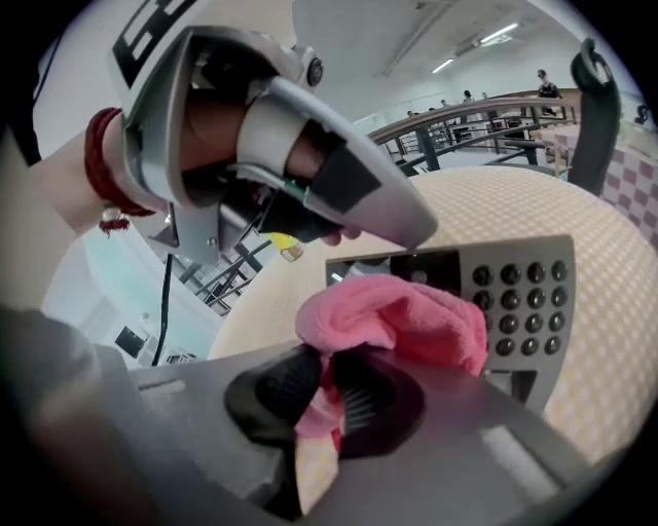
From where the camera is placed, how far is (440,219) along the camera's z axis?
270 mm

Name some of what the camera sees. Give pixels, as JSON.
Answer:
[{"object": "pink cloth", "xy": [396, 318]}]

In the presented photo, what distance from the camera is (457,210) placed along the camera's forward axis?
0.860ft

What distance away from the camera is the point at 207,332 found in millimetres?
1320

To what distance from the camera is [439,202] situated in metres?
0.317

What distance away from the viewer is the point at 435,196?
35.1cm

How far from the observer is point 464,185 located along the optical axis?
12.44 inches

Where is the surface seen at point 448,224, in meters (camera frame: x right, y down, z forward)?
(0.225, -0.071, 0.246)

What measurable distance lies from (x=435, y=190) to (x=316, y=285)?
432 millimetres

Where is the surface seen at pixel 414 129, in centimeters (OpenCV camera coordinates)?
(47.9, -74.1, 64.5)

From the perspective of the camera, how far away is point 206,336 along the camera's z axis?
1.324 m

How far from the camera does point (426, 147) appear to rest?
69.9 centimetres
